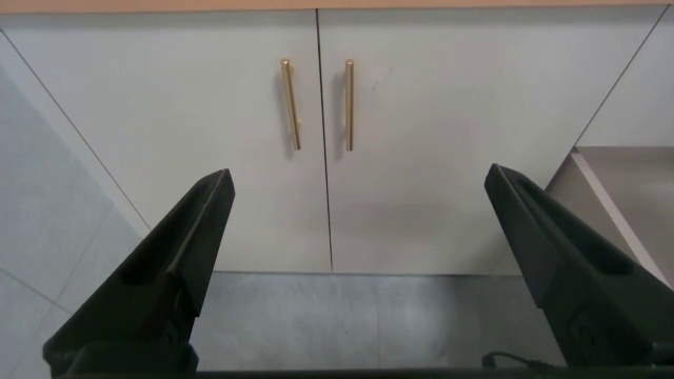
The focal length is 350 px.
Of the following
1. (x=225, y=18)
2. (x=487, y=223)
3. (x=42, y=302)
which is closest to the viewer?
(x=225, y=18)

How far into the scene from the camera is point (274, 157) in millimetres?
591

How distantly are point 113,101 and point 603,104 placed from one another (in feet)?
2.393

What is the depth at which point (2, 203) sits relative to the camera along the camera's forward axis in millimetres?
456

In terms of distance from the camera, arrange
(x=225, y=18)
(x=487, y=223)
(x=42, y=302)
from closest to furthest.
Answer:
(x=225, y=18), (x=42, y=302), (x=487, y=223)

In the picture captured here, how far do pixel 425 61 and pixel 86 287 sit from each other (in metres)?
0.680

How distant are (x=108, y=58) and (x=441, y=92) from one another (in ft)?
1.505

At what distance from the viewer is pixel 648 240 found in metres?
0.622

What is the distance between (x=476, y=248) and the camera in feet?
2.645

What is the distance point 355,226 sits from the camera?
2.460 ft

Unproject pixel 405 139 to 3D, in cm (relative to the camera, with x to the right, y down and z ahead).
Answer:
(11.3, -8.6, 55.7)

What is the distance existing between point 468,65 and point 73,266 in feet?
2.298

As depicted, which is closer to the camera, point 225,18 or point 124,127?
point 225,18

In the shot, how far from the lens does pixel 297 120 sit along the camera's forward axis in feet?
1.722

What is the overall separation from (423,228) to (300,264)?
1.072 ft

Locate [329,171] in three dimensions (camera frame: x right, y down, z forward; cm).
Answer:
(-1.3, -3.8, 61.7)

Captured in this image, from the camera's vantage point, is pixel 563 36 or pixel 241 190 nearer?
pixel 563 36

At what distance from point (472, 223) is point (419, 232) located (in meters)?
0.112

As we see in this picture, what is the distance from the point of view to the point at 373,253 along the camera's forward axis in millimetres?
836

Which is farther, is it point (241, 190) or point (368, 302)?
point (368, 302)

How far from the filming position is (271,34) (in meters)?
0.428

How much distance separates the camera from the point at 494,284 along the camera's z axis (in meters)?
0.926

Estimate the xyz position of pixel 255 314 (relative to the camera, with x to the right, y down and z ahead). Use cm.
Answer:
(-20.6, 31.1, 87.0)
